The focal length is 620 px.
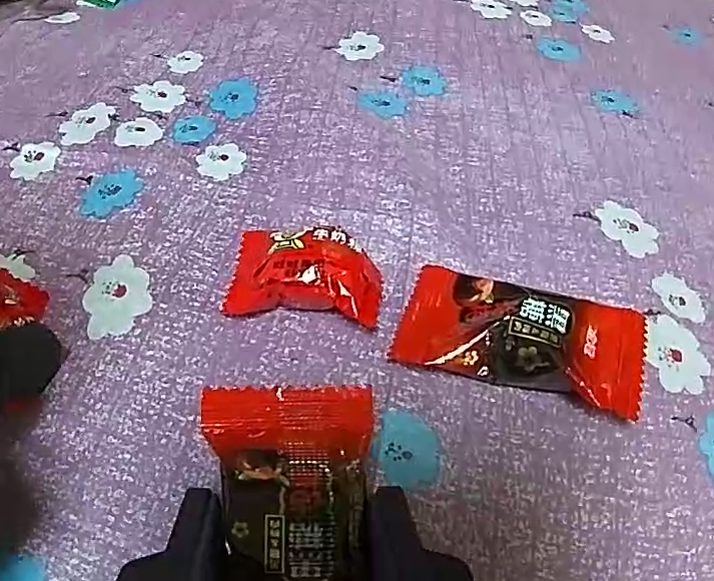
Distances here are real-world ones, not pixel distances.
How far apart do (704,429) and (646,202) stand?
9.3cm

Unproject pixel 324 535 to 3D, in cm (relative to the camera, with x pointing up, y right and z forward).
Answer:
(-4.5, -0.5, 10.7)

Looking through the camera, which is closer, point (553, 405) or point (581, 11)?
point (553, 405)

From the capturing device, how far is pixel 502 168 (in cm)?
21.3

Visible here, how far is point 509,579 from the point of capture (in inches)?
4.54

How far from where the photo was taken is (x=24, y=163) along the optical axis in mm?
198

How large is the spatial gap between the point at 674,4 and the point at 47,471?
455mm

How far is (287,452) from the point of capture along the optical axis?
0.390ft

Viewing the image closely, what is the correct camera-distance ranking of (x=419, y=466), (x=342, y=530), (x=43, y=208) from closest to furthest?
1. (x=342, y=530)
2. (x=419, y=466)
3. (x=43, y=208)

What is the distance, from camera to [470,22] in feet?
0.972

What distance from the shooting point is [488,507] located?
127 mm

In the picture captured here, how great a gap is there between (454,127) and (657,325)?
107 mm

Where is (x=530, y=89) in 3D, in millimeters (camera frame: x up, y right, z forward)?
(88, 76, 253)

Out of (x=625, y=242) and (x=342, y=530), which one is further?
(x=625, y=242)

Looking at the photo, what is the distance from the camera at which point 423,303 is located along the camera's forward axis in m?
0.162

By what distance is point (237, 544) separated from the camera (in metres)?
0.105

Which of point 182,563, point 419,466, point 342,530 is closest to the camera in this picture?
point 182,563

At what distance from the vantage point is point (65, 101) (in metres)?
0.227

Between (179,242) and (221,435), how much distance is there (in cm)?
7.4

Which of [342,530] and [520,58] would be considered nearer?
[342,530]

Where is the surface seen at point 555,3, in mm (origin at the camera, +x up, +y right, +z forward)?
(173, 121, 329)

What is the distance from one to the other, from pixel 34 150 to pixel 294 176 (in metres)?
0.100

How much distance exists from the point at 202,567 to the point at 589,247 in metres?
0.151
